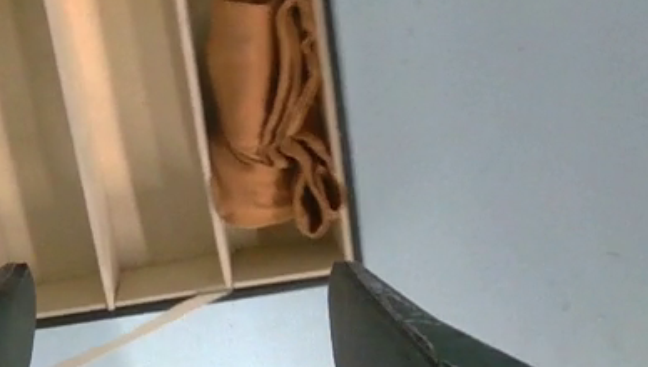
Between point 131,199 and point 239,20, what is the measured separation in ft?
0.39

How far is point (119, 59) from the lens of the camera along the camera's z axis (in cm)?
34.8

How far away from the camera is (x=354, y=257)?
0.35m

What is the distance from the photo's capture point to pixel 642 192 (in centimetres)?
41.7

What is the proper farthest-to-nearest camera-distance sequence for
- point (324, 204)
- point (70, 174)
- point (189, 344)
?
1. point (189, 344)
2. point (70, 174)
3. point (324, 204)

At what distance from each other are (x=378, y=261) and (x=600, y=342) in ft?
0.45

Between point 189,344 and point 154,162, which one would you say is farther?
point 189,344

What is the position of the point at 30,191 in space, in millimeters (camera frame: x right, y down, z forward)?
(-152, 4, 355)

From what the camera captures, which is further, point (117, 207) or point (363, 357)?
point (117, 207)

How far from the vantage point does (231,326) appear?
39.9cm

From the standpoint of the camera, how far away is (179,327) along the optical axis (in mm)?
395

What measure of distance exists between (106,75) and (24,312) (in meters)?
0.24

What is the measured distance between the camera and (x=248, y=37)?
0.31 meters

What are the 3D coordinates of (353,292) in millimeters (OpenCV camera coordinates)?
(5, 20, 132)

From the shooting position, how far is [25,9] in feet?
1.08

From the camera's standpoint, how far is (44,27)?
13.11 inches

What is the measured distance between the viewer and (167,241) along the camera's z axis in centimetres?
37.5

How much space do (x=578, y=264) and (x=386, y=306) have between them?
0.33 meters

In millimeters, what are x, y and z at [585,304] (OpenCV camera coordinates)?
(141, 67, 430)

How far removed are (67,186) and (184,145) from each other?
2.54 inches

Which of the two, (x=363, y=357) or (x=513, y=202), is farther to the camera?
(x=513, y=202)

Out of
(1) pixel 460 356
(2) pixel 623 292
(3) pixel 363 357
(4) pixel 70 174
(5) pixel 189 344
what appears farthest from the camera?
(2) pixel 623 292

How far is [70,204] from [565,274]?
0.890 feet
